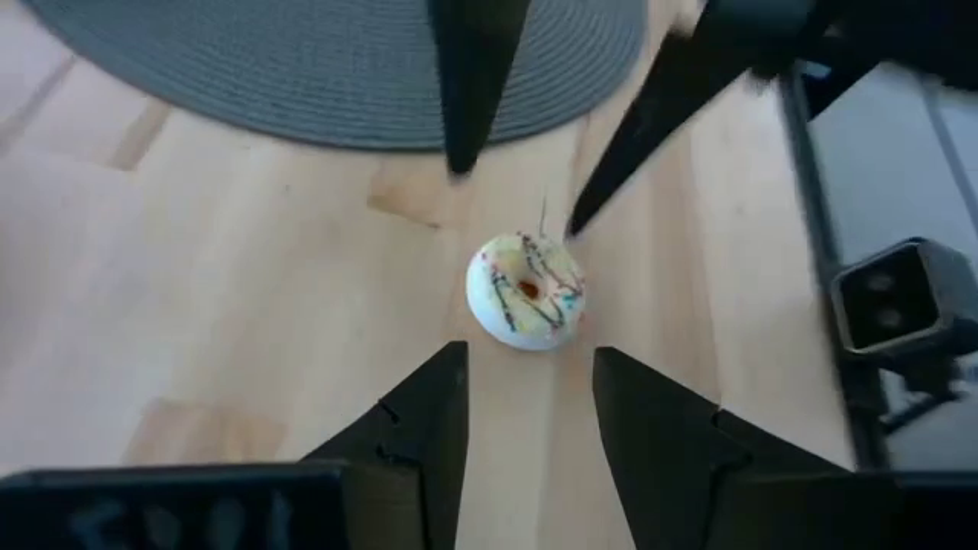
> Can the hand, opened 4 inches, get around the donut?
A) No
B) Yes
B)
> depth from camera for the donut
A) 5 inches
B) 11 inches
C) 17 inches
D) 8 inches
D)
